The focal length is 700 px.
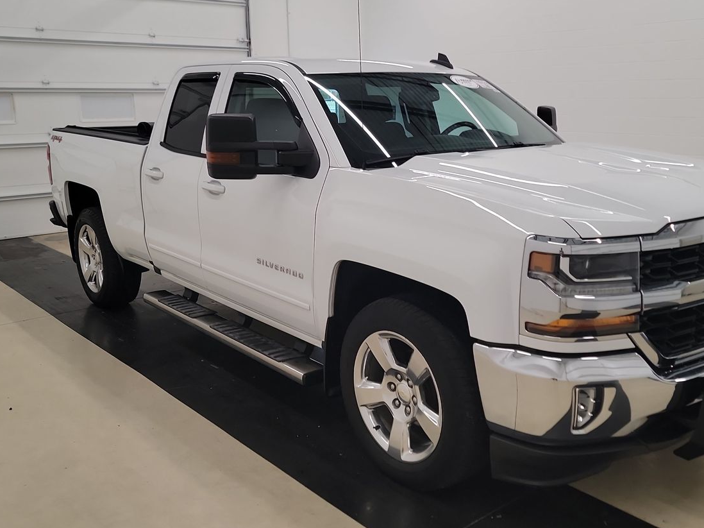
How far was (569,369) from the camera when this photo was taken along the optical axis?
220 centimetres

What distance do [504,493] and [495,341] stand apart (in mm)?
925

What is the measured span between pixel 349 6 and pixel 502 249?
34.9ft

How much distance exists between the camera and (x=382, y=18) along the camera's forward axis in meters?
11.6

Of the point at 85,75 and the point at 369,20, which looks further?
the point at 369,20

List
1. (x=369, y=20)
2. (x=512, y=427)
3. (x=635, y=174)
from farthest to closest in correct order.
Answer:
1. (x=369, y=20)
2. (x=635, y=174)
3. (x=512, y=427)

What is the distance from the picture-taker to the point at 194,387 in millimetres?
4080

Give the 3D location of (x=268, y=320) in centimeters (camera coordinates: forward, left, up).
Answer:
(355, 42, -28)

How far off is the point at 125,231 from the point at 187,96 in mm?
1051

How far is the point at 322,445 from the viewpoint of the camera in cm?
336

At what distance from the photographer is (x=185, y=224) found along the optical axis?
402 centimetres

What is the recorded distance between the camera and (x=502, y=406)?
2.33 m

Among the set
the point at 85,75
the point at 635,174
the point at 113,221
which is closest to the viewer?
the point at 635,174

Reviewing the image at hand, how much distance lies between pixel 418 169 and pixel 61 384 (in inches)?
104

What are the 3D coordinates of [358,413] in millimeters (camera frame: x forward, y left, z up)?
(3046, -29, -646)

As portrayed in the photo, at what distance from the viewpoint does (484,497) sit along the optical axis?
2.87m

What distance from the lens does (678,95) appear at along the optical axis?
778 cm

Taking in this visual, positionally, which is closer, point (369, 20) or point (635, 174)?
point (635, 174)

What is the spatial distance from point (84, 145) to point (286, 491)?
327 cm

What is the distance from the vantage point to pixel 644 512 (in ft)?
8.96

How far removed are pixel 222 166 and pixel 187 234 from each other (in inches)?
43.9

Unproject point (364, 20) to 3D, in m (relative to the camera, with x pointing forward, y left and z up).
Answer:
(12.05, -0.22, 4.25)

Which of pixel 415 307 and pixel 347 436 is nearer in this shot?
pixel 415 307
